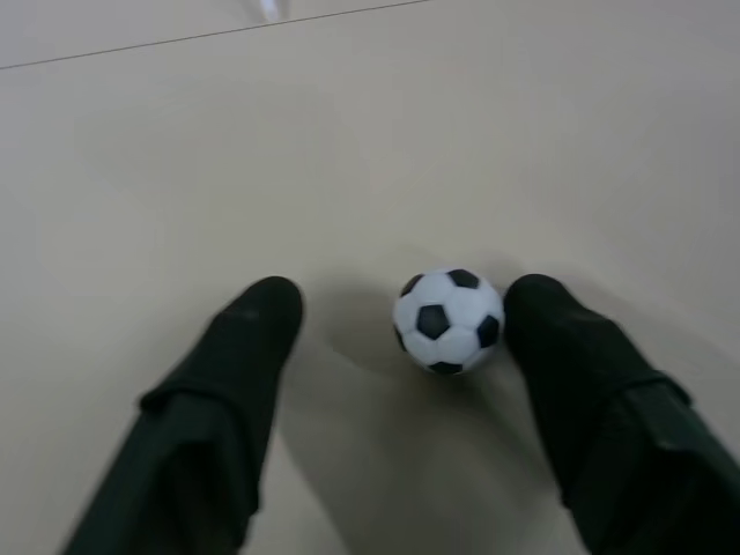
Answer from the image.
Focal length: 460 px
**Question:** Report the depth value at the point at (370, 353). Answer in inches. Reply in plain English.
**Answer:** About 4.1 inches from the camera.

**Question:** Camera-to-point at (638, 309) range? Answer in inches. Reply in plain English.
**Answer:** The depth is 4.1 inches.

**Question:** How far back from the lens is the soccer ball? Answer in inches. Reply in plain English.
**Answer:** The soccer ball sits about 3.5 inches away.

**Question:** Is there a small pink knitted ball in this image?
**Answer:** no

